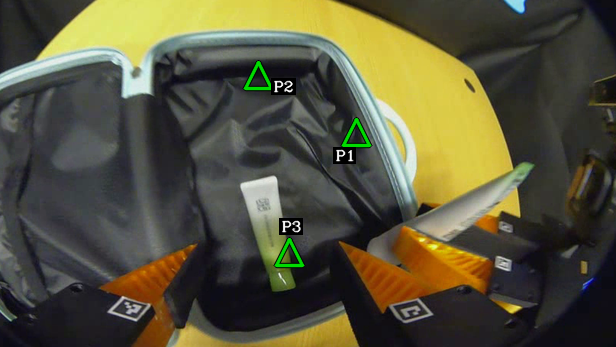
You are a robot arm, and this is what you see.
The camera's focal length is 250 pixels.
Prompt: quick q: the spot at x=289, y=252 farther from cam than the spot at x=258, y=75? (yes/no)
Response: no

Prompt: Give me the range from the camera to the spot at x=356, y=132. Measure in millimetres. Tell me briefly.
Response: About 271 millimeters.

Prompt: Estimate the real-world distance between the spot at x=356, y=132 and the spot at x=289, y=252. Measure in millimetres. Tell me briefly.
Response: About 164 millimeters apart.

